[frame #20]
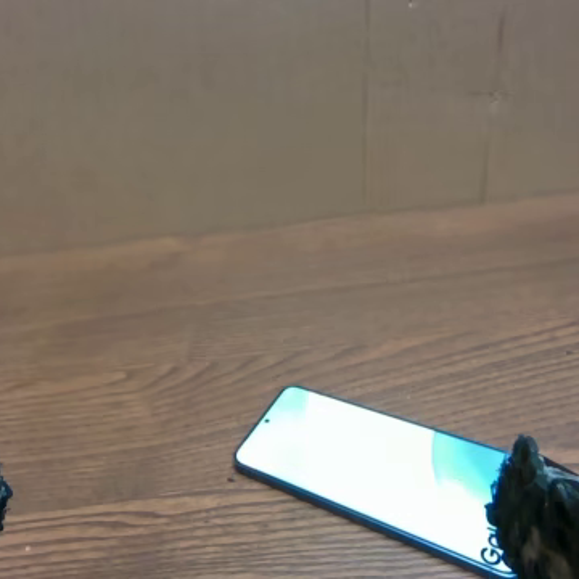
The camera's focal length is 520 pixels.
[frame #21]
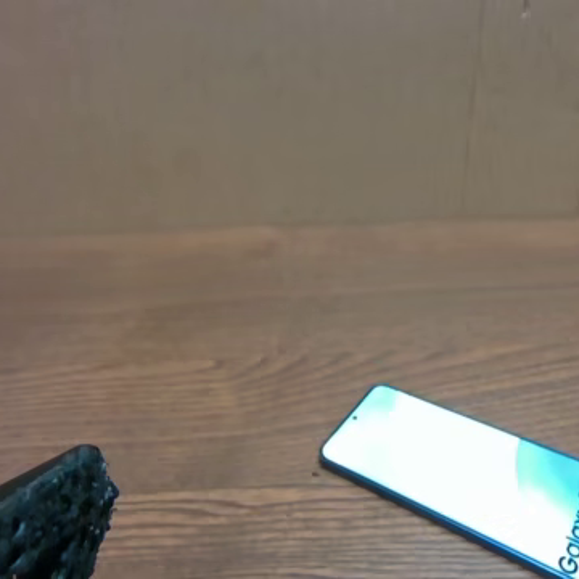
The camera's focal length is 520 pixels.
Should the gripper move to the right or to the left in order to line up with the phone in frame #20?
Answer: Right.
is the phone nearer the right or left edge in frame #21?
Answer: Right.
